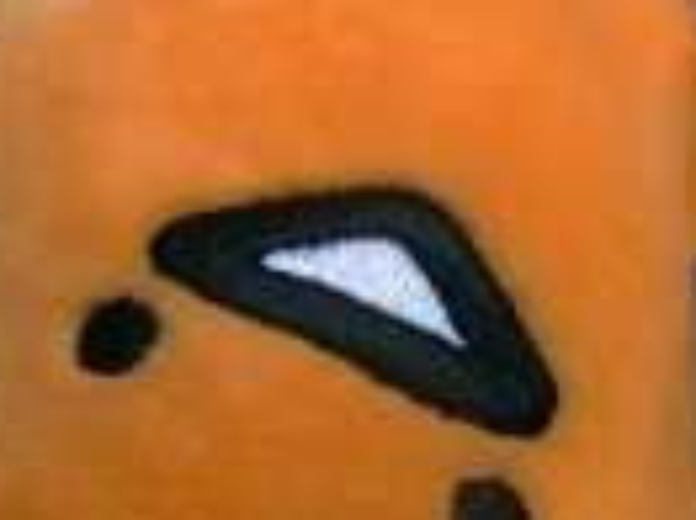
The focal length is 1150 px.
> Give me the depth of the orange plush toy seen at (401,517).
about 7.5cm
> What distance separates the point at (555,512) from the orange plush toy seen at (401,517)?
about 1.0cm
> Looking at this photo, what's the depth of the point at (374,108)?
about 8.5cm
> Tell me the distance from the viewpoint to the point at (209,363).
about 7.7cm
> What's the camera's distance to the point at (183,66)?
about 8.5cm
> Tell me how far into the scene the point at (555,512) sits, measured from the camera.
about 7.8cm
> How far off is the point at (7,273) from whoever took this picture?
about 8.1cm
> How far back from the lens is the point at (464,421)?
about 7.9cm
